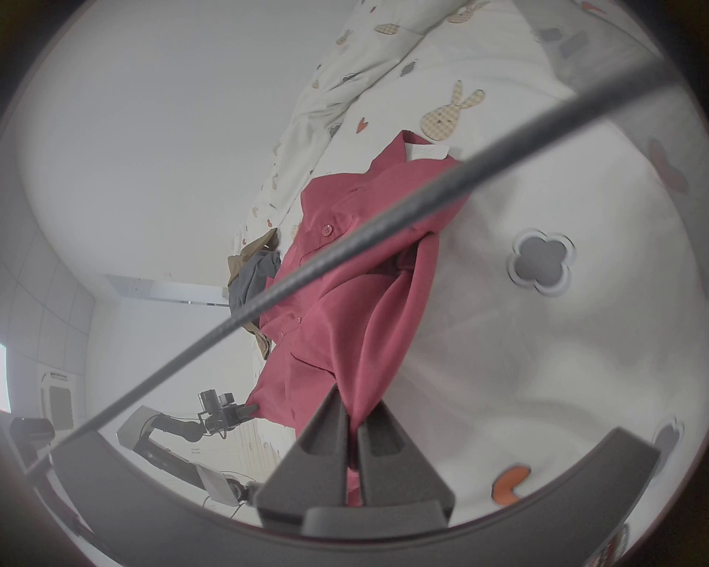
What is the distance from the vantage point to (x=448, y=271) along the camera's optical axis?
0.152 m

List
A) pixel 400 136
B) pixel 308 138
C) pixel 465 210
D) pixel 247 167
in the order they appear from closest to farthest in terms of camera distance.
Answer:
1. pixel 465 210
2. pixel 400 136
3. pixel 308 138
4. pixel 247 167

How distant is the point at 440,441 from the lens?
0.427 feet

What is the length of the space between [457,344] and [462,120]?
214 millimetres

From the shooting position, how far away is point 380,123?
25.3cm

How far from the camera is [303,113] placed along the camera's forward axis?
375 millimetres

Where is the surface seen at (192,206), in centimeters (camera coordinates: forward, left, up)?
(99.0, 107.4, 52.1)

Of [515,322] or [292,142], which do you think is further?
[292,142]

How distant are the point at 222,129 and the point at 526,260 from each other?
3.932 ft

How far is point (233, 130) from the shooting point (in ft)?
2.241

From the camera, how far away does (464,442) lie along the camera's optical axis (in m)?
0.114

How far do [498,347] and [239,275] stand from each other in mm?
756

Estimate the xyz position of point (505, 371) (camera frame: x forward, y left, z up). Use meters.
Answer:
(0.104, -0.105, -0.060)

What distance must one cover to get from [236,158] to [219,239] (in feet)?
2.422

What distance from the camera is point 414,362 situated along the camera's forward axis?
163 millimetres

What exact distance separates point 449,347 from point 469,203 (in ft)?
0.395

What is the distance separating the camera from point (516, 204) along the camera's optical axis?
106 mm

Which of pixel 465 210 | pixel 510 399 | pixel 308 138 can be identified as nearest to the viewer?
pixel 510 399

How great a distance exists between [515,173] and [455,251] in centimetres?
8.0

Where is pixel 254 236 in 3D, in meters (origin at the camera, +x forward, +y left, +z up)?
(0.975, 0.549, 0.269)

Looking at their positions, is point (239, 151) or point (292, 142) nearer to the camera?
point (292, 142)

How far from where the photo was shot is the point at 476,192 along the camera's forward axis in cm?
13.2

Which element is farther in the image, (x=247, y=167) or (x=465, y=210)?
(x=247, y=167)
